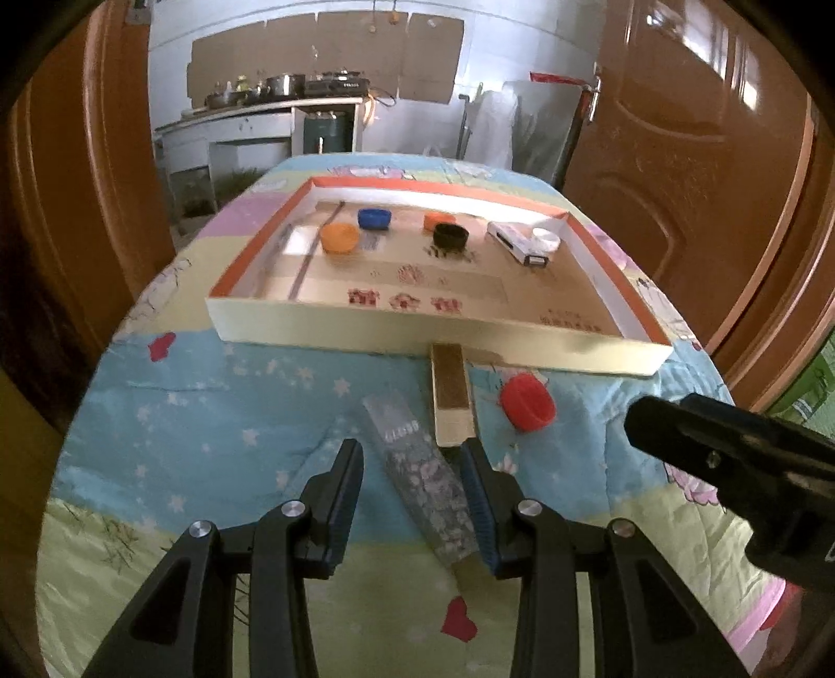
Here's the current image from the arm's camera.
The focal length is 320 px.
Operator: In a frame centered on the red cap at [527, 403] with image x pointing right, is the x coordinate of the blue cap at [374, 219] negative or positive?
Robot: negative
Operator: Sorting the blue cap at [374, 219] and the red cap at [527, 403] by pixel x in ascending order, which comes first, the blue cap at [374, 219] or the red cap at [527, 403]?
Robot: the blue cap
